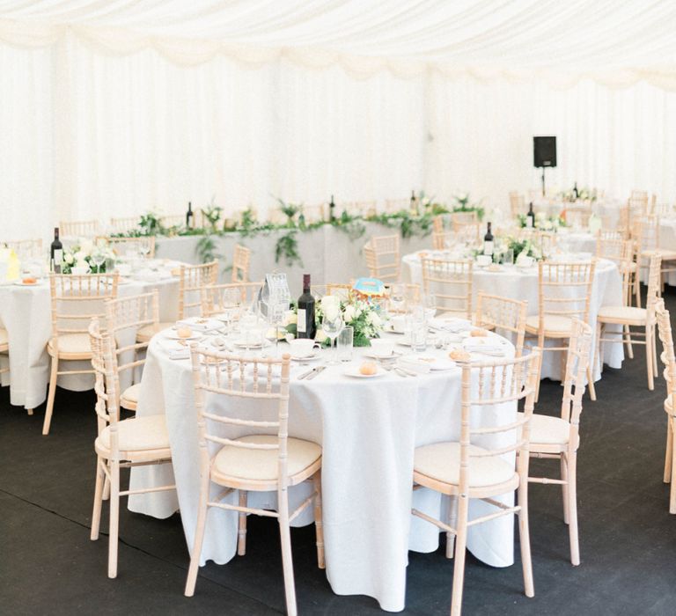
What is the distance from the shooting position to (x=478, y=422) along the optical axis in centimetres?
380

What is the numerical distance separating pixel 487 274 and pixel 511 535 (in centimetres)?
316

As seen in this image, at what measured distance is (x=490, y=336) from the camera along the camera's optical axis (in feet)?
14.6

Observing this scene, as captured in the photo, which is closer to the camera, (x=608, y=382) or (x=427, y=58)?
(x=608, y=382)

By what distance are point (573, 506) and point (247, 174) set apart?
30.5 ft

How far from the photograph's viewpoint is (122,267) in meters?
6.82

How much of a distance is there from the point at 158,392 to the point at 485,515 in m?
1.63

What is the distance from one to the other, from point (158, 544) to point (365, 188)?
34.0 ft

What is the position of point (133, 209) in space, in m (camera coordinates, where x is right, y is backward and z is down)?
(-2.62, -11.34, -1.27)

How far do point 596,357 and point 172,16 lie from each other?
17.1ft

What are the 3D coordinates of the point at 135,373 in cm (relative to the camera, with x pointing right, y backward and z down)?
(-140, -613, 45)

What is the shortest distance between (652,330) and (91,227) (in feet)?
20.8

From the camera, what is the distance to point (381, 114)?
1395 cm

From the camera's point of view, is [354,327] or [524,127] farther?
[524,127]

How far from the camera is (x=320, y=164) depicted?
43.5ft

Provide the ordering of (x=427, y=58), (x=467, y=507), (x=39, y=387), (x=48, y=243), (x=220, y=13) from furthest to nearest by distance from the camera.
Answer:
(x=427, y=58) > (x=48, y=243) > (x=220, y=13) > (x=39, y=387) > (x=467, y=507)

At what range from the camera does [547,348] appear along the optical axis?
19.8 feet

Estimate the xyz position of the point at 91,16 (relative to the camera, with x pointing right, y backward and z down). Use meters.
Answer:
(-2.42, -8.72, -2.87)

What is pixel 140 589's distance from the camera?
3686 mm

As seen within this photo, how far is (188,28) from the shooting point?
9469 mm

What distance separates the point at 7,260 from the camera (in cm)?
607

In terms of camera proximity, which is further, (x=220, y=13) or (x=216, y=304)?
(x=220, y=13)

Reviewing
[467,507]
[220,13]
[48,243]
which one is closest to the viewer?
[467,507]
